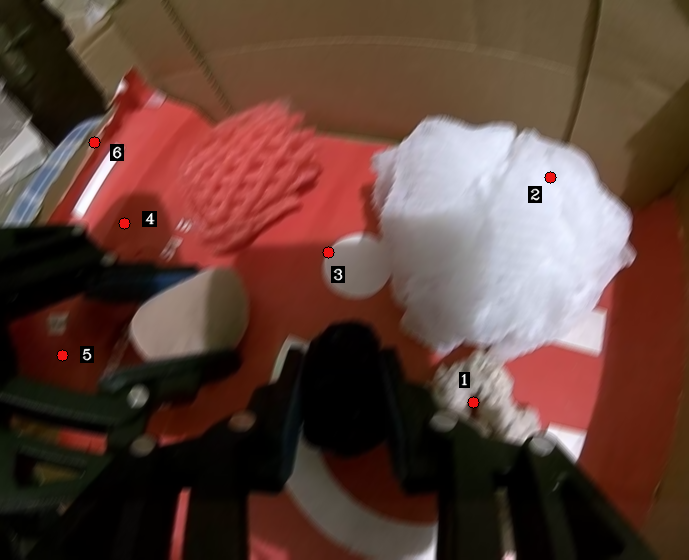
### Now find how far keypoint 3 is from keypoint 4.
14.7 centimeters

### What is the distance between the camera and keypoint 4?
18.6 centimeters

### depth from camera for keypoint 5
15.8 centimeters

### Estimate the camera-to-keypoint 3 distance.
15.7 centimeters

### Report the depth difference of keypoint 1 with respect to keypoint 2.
2.9 centimeters

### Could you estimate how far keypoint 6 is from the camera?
17.0 centimeters

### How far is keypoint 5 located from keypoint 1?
24.2 centimeters

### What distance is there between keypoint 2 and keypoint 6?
26.2 centimeters

